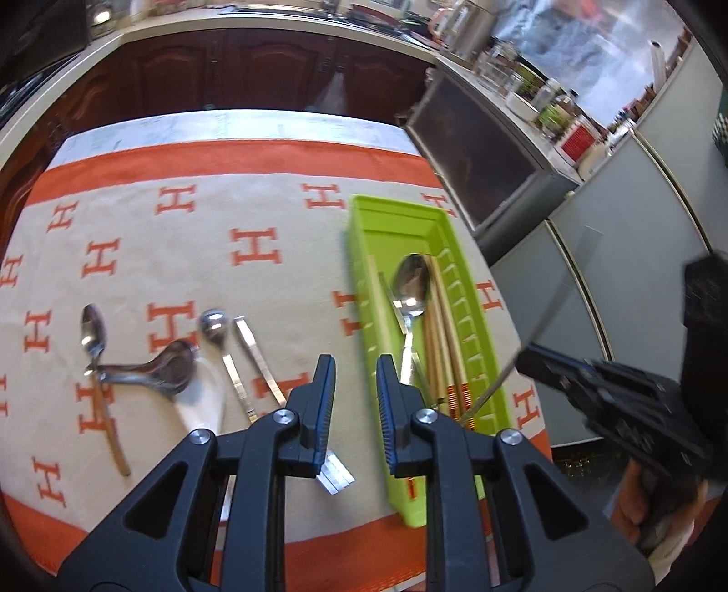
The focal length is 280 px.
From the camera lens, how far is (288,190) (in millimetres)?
309

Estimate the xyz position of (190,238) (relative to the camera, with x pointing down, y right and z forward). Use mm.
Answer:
(-47, -164, 240)

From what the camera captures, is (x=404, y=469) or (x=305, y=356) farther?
(x=305, y=356)

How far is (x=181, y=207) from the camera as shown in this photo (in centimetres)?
25.1

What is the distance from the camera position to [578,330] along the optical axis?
0.486 meters

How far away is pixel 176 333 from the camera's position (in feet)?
0.647

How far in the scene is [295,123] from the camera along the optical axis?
15.43 inches

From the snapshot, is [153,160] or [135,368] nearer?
[135,368]

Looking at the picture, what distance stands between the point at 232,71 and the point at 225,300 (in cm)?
84.4

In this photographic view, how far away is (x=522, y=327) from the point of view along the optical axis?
64.0 centimetres

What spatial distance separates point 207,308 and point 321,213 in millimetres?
162

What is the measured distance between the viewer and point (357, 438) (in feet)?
0.676

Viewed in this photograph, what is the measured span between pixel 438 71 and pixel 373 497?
3.772 feet

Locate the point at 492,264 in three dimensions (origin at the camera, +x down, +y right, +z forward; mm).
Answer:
(-67, 425, 803)

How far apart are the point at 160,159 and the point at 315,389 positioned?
361 mm

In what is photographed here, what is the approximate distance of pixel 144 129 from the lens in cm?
29.2

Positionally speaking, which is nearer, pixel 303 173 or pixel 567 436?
pixel 303 173
